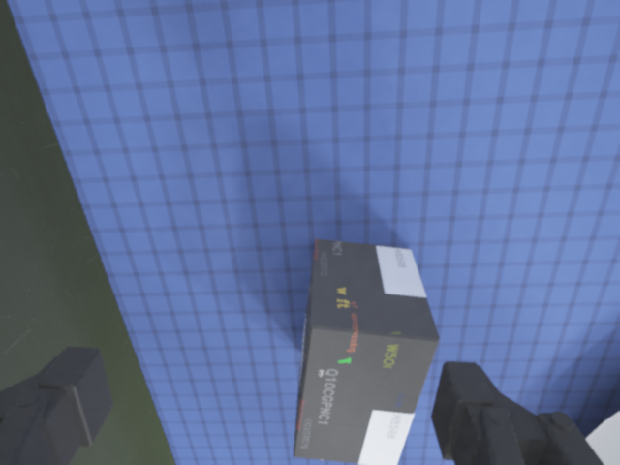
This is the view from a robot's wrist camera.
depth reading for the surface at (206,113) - 16.3 cm
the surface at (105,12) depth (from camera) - 14.7 cm
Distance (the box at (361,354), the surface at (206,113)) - 10.8 cm
